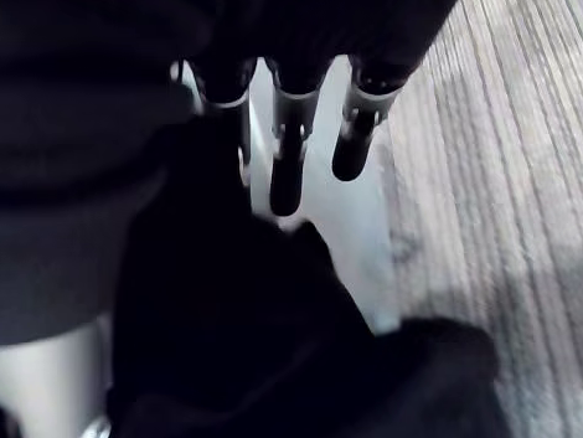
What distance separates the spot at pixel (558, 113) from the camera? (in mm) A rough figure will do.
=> 276 mm
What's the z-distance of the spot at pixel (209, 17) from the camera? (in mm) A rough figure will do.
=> 62 mm
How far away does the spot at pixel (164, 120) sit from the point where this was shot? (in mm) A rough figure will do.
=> 65 mm
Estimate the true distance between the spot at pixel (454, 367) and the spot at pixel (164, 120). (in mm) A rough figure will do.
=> 101 mm
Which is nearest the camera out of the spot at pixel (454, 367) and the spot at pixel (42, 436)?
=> The spot at pixel (42, 436)
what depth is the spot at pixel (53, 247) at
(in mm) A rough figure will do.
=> 62 mm
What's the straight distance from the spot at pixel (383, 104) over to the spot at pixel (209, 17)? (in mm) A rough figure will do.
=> 77 mm
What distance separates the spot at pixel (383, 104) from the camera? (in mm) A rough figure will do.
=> 127 mm
